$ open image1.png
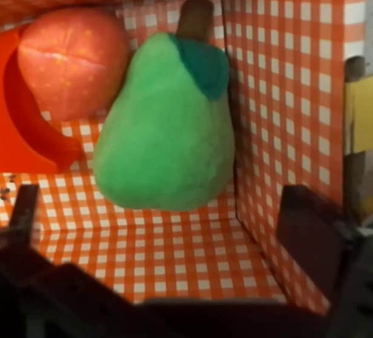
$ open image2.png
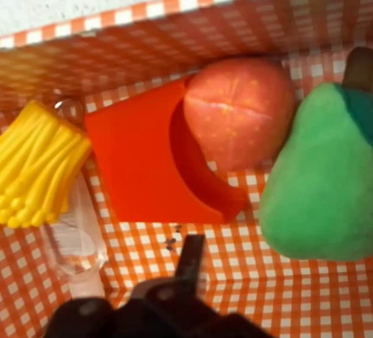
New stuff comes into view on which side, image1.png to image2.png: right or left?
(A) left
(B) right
A
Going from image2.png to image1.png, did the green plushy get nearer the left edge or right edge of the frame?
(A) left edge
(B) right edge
A
